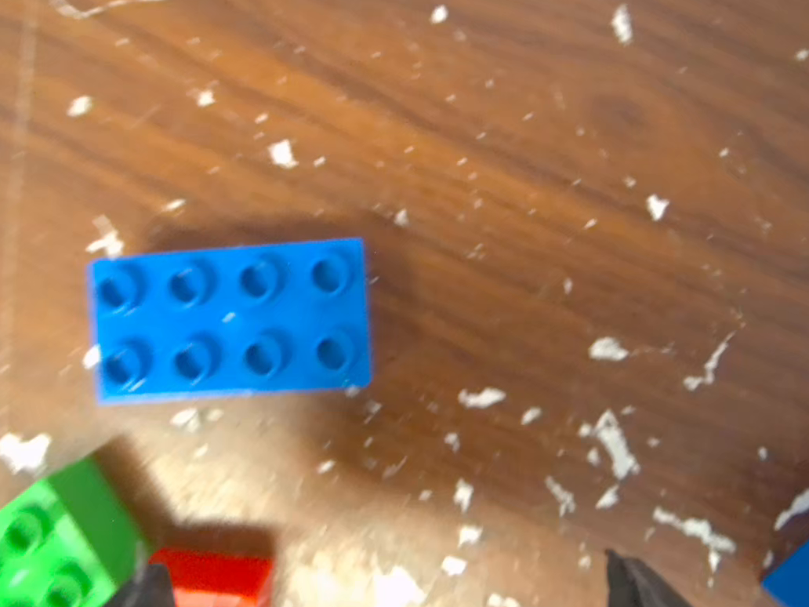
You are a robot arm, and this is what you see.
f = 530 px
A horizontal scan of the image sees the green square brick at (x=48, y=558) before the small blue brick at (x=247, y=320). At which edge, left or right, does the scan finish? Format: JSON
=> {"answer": "right"}
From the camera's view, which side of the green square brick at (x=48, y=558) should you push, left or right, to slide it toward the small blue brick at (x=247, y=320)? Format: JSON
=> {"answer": "left"}
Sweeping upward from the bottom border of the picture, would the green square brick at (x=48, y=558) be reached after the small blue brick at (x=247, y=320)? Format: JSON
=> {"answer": "no"}
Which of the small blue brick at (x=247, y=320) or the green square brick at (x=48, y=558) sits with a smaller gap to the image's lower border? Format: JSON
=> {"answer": "the green square brick"}
